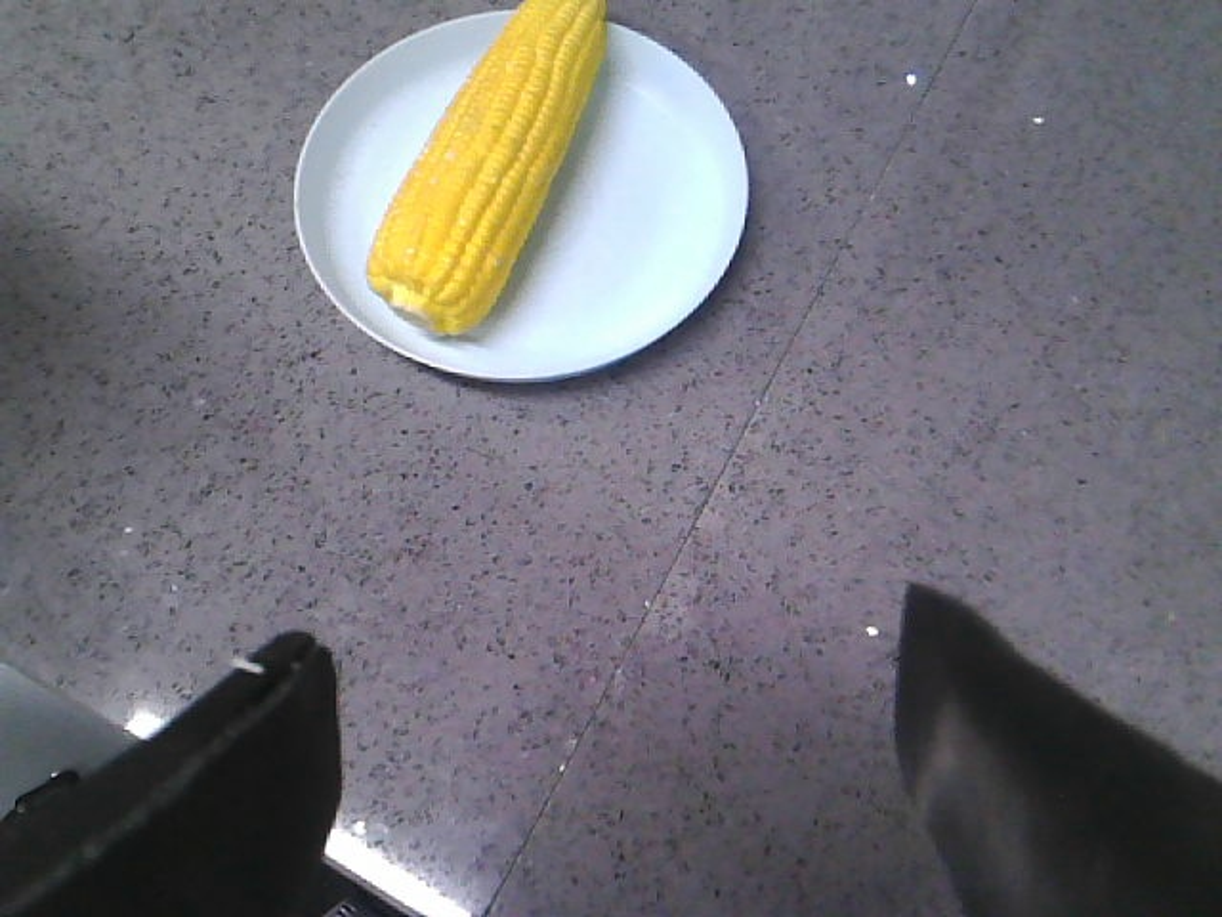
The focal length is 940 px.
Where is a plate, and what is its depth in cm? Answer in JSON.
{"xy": [638, 230], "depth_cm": 39.7}
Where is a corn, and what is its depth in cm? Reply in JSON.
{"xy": [461, 218], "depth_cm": 34.4}
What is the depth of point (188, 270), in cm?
38.9
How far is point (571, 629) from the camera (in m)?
0.331
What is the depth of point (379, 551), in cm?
34.1
